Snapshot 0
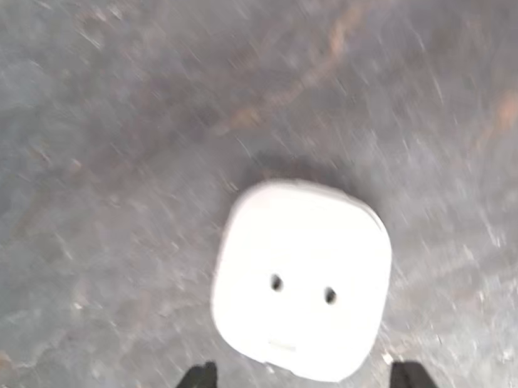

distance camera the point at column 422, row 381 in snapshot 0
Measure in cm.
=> 8.6 centimeters
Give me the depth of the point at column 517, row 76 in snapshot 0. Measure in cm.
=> 23.5 centimeters
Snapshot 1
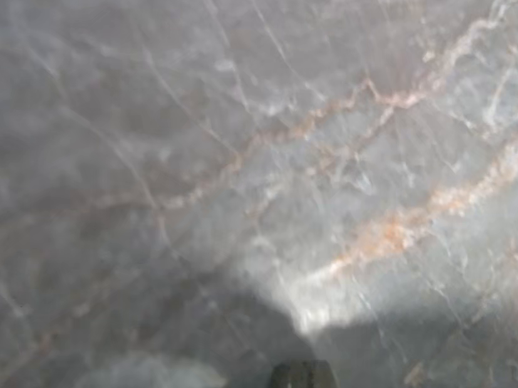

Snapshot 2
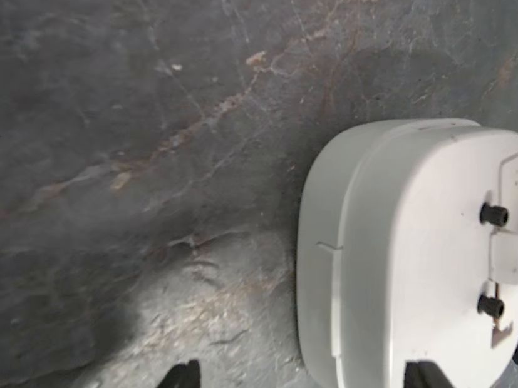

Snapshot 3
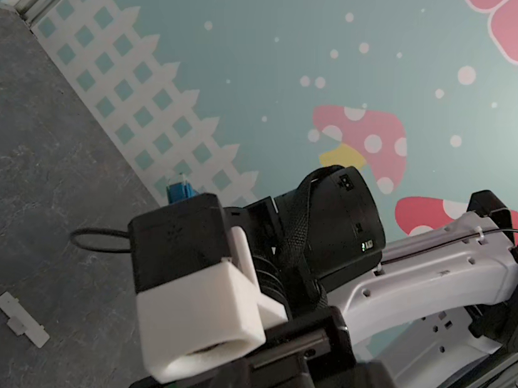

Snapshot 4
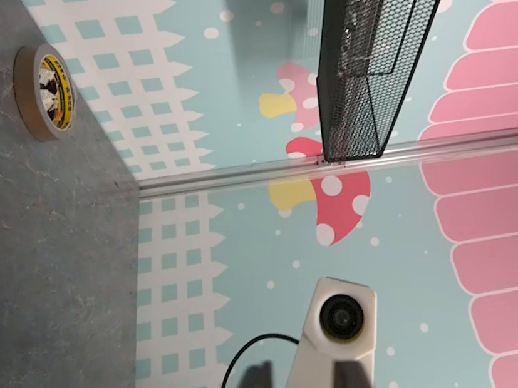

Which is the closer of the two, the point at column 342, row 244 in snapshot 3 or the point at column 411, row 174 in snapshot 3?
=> The point at column 342, row 244 in snapshot 3
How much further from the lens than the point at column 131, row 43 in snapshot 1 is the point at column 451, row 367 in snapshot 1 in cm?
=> 4.4 centimeters
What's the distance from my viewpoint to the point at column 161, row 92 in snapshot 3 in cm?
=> 80.1 centimeters
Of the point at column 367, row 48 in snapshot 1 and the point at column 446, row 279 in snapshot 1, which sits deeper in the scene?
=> The point at column 446, row 279 in snapshot 1
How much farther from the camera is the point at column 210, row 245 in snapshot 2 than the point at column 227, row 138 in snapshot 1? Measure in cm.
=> 3.3 centimeters
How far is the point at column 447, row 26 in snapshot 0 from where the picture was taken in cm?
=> 24.6 centimeters
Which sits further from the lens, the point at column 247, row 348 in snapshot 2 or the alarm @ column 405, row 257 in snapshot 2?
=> The point at column 247, row 348 in snapshot 2
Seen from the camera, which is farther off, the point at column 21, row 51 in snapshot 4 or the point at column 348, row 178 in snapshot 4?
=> The point at column 348, row 178 in snapshot 4
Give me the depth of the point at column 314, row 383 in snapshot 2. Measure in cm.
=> 15.4 centimeters
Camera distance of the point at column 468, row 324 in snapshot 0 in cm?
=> 24.1 centimeters
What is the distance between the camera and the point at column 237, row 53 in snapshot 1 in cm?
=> 8.4 centimeters
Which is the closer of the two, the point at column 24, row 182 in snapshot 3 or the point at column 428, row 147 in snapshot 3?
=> The point at column 24, row 182 in snapshot 3
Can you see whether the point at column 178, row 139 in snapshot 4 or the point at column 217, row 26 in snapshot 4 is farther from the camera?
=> The point at column 178, row 139 in snapshot 4
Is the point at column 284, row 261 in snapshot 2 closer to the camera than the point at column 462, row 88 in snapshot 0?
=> Yep
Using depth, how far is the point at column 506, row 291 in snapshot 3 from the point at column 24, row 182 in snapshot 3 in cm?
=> 53.0 centimeters
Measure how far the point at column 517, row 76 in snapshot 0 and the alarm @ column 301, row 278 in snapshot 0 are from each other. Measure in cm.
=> 17.1 centimeters
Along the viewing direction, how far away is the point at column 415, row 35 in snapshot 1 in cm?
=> 9.9 centimeters
